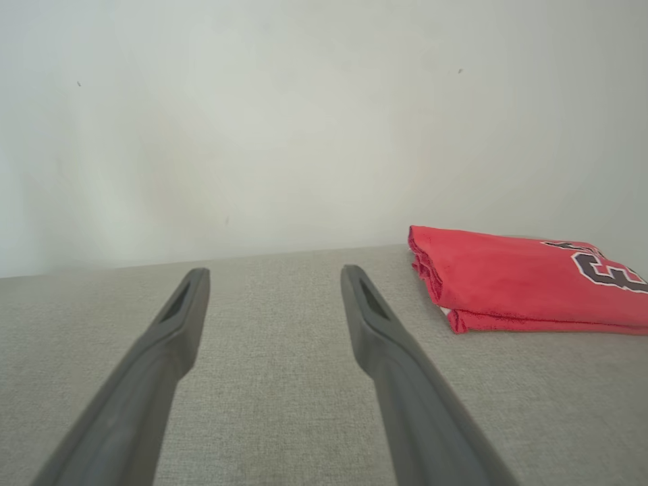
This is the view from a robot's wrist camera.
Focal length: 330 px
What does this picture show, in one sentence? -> It shows a gripper's two open fingers over a grey surface, with a folded red garment to the right and a whitish wall behind.
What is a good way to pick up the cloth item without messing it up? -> Grip all of its layers together and lift it gently so that it stays folded.
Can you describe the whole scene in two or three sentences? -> A folded red garment with dark, white-edged lettering or numbering lies on a flat grey surface, at the right side of the view. Behind the surface is a plain, pale wall with a few small marks. Two grey gripper fingers reach in from the bottom, with nothing held between them.
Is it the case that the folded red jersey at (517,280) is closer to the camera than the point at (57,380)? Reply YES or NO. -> NO
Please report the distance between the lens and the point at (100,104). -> 48.1 cm
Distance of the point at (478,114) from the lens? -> 53.6 cm
